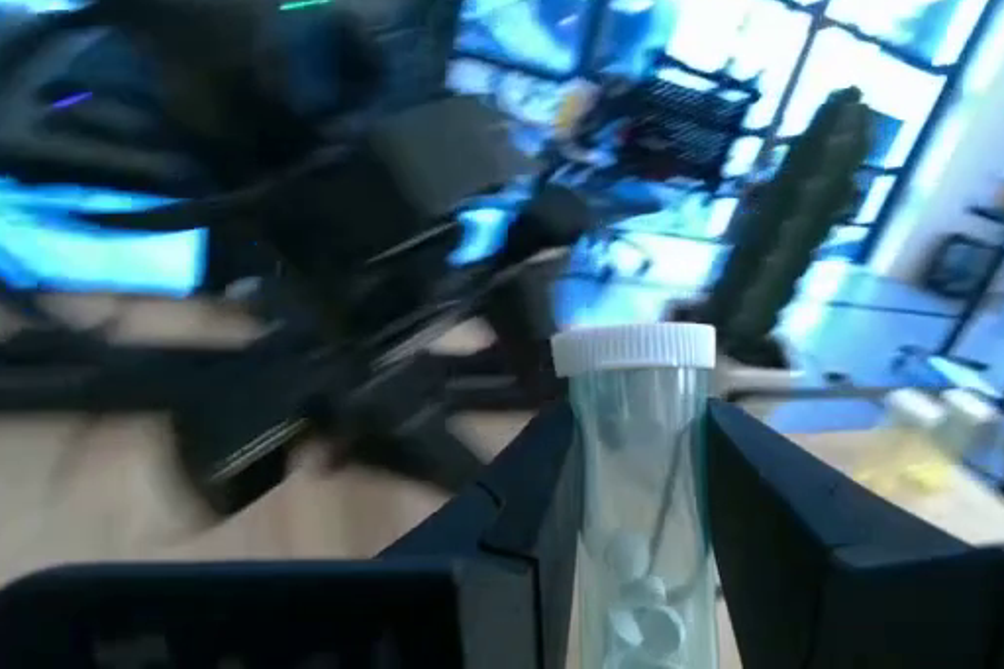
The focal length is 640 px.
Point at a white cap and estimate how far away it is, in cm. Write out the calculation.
Pixel: (634, 346)
Endpoints: (554, 352), (714, 343)
Apparent size = √((714 − 554)² + (352 − 343)²) = 160 px
Actual size ≈ 2.6 cm
Distance from the camera = focal length × actual size ÷ apparent size = 640 × 2.6 ÷ 160 = 10.4 cm
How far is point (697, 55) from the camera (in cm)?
338.6
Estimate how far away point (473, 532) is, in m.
0.063
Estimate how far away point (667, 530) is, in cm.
9.6
